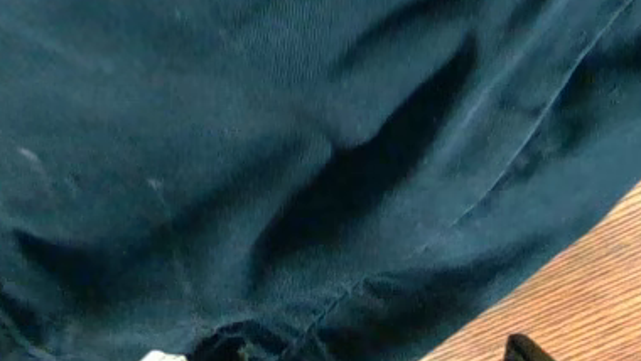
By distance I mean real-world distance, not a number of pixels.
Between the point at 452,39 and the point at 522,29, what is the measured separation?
12 mm

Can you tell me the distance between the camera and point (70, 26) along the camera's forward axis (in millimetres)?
93

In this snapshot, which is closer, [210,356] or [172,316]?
[210,356]

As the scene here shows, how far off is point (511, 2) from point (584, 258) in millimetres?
56

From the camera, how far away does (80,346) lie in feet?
0.379

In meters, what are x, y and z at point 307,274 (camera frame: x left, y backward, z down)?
(0.002, -0.107, 0.018)

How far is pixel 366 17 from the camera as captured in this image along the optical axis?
91 millimetres

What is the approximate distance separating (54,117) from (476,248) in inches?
3.21

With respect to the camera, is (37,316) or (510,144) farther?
(37,316)

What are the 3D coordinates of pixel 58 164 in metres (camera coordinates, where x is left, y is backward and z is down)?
(0.047, -0.106, -0.003)

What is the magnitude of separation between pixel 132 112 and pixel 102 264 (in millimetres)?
34

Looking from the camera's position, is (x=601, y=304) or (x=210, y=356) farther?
(x=601, y=304)

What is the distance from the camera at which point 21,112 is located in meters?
0.100

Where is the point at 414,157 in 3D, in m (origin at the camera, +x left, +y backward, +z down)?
(-0.017, -0.097, -0.004)

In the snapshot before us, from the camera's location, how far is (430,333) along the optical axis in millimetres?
117

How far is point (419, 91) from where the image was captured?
95 millimetres

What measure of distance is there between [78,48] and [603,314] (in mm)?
117

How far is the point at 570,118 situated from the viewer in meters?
0.093

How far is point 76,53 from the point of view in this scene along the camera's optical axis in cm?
9.5

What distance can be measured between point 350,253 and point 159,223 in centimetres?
3.8

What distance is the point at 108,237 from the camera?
0.113m
